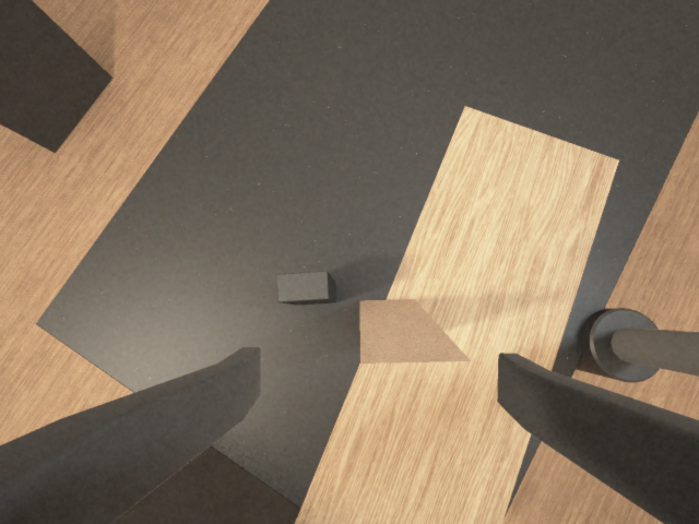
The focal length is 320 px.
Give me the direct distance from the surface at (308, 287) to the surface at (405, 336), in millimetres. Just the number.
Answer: 114
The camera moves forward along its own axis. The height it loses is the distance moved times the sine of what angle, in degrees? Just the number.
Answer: 80
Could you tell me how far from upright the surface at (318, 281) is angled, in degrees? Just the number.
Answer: 90
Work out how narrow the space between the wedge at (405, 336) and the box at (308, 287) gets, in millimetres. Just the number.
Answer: 31
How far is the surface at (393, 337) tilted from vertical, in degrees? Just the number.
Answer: 14
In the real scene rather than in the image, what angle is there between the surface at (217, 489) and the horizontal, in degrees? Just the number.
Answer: 90
